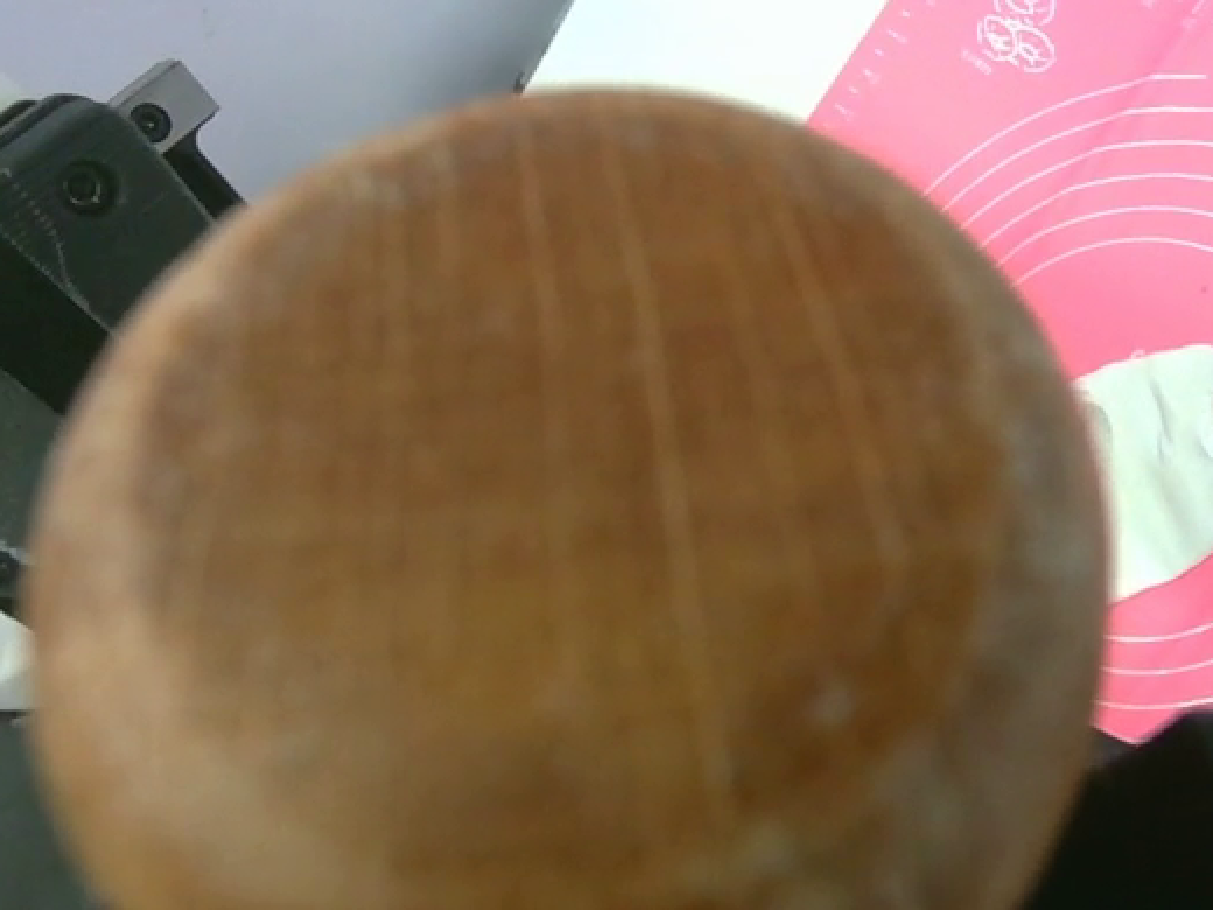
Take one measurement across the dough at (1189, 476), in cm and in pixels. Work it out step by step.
True size ≈ 7.4 cm
Edges: (1168, 350), (1204, 559)
Size in pixels = √((1204 - 1168)² + (559 - 350)²) = 212 px
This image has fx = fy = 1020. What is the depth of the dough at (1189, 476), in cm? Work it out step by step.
Depth = focal length × true size / size in pixels = 1020 × 7.4 / 212 = 35.6 cm
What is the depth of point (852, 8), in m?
0.460
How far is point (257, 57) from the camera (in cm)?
55.1
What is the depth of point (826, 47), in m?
0.467
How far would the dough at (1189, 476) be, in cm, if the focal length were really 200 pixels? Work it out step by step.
Depth = focal length × true size / size in pixels = 200 × 7.4 / 212 = 7.0 cm
